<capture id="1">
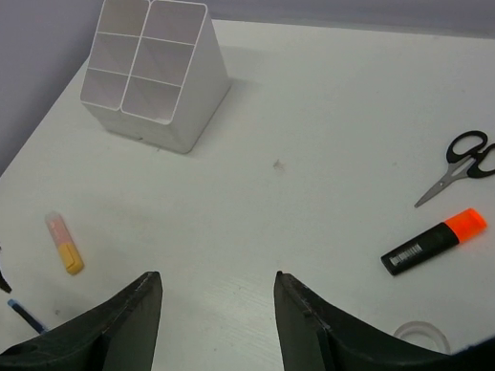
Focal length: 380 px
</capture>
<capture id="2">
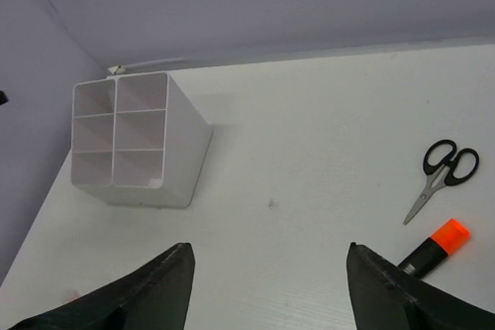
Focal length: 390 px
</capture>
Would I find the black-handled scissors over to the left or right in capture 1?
Right

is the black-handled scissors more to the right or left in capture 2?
Right

